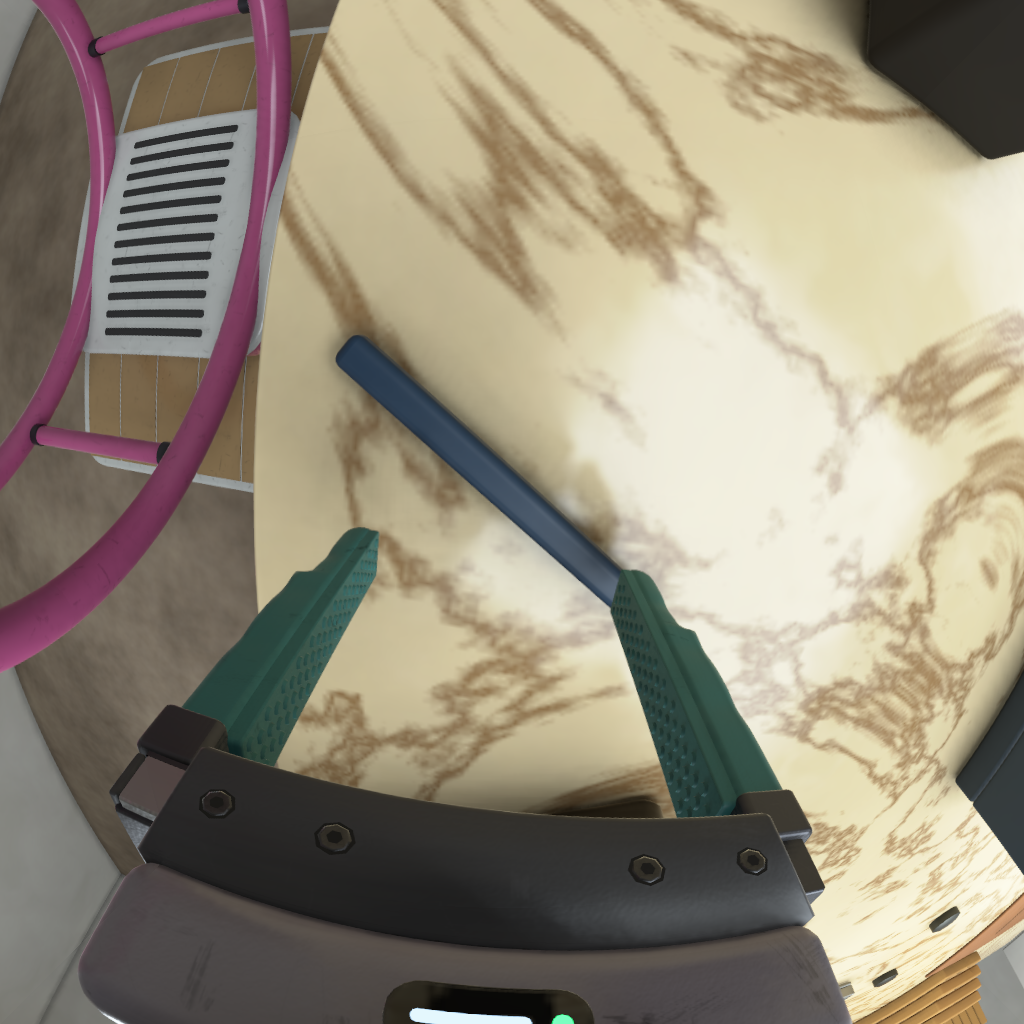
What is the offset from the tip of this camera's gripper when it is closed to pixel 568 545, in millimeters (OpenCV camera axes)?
(25, -8, 14)

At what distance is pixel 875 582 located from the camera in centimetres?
19.9

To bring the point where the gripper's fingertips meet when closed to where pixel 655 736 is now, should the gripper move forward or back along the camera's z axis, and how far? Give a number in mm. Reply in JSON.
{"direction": "back", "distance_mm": 58}

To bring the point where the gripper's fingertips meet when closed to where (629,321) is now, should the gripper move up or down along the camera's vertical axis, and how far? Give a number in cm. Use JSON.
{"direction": "up", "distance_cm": 8.8}

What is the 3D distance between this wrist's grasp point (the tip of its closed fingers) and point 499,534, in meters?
0.028

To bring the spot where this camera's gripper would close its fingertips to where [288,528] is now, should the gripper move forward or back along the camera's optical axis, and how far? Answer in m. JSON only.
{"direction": "forward", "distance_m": 0.026}

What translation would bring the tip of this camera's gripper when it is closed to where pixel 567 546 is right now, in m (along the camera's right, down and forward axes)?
(0.025, -0.008, 0.014)

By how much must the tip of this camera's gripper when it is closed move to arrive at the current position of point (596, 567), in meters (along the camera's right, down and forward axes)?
(0.036, 0.000, 0.017)

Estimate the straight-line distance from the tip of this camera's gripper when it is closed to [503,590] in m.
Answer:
0.035

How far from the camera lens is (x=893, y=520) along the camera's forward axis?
0.621 feet

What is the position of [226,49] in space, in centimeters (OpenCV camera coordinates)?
(-48.1, -77.9, 49.2)

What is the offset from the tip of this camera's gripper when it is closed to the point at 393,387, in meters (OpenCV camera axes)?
(-0.035, -0.062, -0.003)

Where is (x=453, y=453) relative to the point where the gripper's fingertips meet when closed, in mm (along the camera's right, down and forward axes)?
(-15, -40, 4)

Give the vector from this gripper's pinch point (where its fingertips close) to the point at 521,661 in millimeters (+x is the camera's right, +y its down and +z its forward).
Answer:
(9, 44, 44)

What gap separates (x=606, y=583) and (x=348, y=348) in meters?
0.126

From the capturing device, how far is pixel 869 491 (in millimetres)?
185

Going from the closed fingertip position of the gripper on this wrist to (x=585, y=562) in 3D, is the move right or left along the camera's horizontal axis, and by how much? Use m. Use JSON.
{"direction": "right", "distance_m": 0.032}

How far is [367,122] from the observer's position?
14.2 cm
